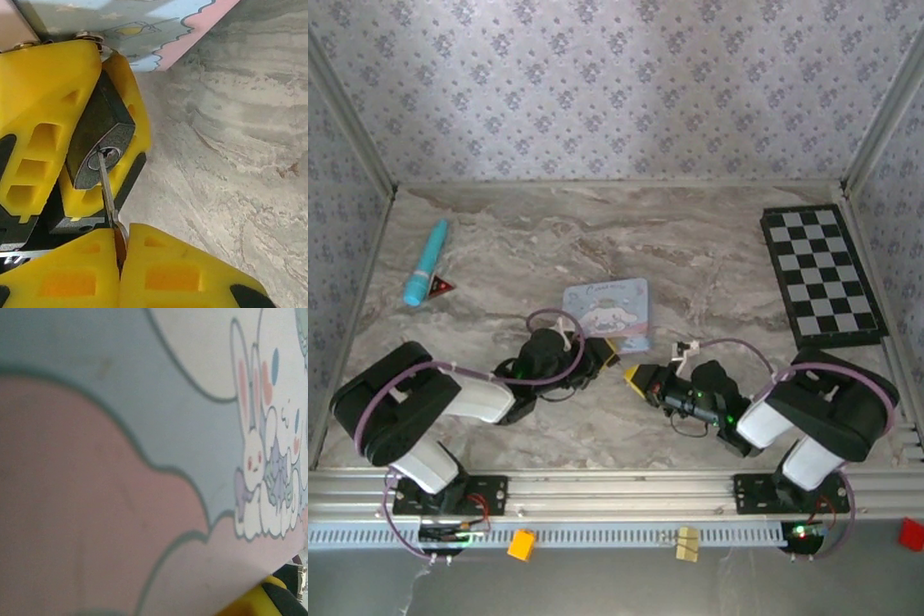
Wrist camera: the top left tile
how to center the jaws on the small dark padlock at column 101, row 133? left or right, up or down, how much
I'd say 0.5 cm left and 2.0 cm up.
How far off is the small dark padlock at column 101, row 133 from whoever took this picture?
Around 10.8 cm.
